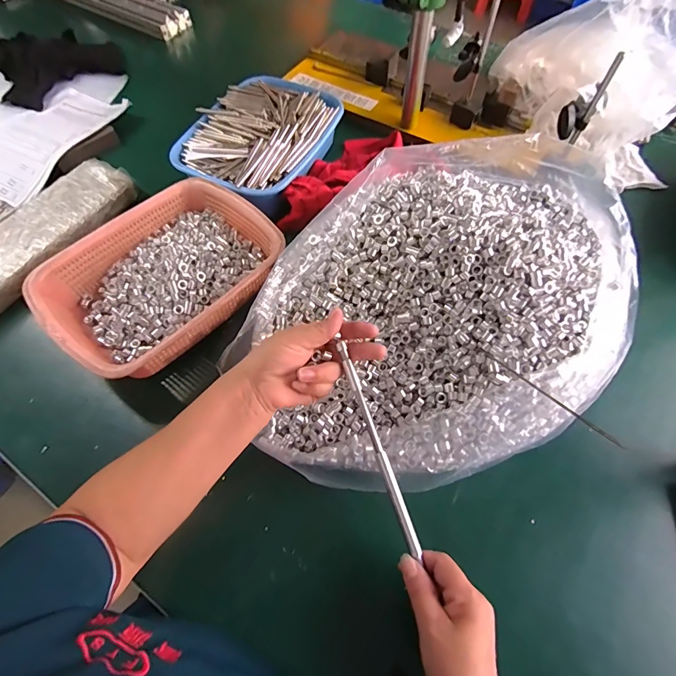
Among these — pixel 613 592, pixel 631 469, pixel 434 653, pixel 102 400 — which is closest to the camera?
pixel 434 653

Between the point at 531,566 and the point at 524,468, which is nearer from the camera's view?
the point at 531,566

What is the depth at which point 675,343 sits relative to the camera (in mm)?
540

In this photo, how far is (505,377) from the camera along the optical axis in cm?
40.5

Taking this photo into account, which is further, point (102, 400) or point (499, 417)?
point (102, 400)

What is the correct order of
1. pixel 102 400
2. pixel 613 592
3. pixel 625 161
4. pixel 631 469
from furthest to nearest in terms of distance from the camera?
pixel 625 161
pixel 102 400
pixel 631 469
pixel 613 592

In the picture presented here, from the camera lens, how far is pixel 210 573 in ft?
1.314

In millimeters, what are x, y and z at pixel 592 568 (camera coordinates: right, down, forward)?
(257, 233, 391)

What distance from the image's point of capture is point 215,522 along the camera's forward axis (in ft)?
1.391

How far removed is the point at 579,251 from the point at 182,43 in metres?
0.996

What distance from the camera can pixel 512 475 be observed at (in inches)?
17.73

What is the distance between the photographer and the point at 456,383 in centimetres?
43.9

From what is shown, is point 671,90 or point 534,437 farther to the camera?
point 671,90

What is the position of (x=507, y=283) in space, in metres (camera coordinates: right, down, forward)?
(0.188, -0.061, 0.428)

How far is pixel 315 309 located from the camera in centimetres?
47.6

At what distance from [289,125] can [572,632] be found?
73.8 centimetres

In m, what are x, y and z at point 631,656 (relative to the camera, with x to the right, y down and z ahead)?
(0.278, 0.303, 0.367)

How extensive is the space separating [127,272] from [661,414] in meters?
0.723

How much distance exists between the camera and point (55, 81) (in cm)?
76.8

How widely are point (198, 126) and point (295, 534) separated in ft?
2.056

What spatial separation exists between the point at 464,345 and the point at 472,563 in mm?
238

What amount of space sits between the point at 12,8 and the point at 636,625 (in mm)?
1688

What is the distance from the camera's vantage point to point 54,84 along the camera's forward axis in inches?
30.09
